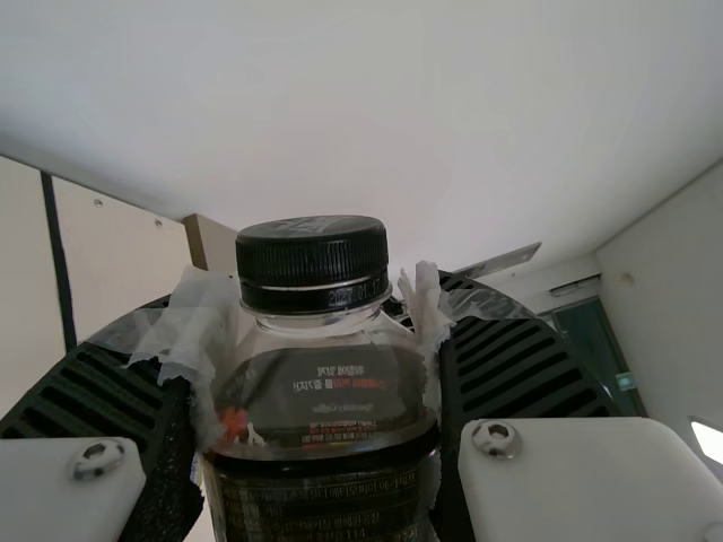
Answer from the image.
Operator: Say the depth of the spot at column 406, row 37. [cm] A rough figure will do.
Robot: 58 centimetres
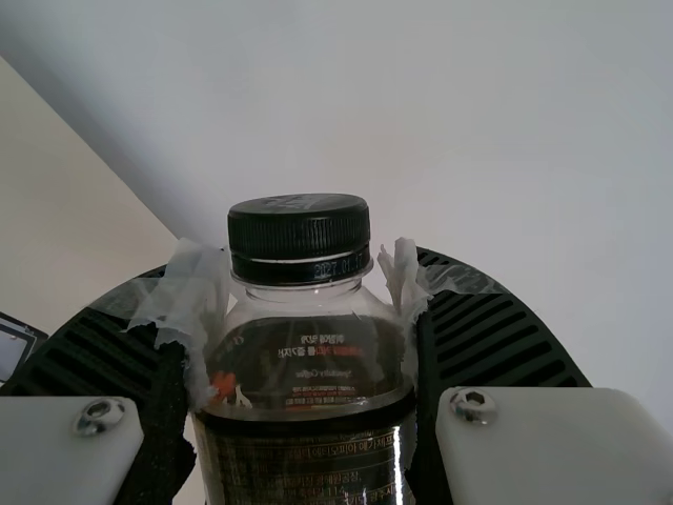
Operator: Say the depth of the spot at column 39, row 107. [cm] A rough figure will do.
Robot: 39 centimetres
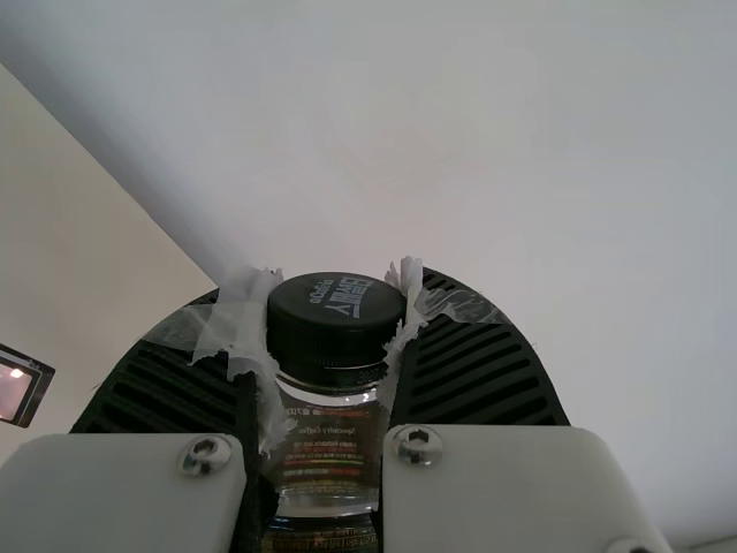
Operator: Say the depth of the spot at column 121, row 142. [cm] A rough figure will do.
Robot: 47 centimetres
